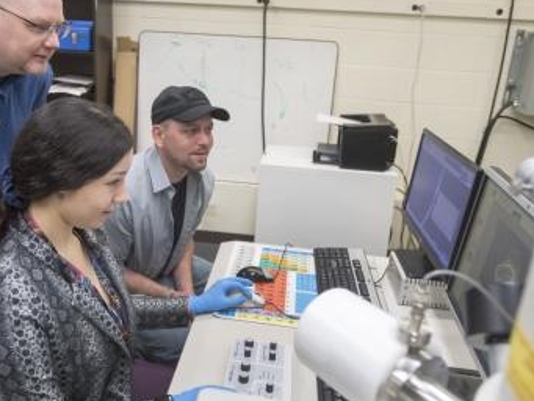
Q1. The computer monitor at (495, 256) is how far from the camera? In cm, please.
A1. 150.4

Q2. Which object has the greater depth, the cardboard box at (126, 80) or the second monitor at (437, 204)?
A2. cardboard box

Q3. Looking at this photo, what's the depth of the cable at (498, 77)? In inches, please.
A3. 126.2

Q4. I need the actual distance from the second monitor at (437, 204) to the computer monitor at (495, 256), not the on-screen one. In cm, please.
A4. 35.3

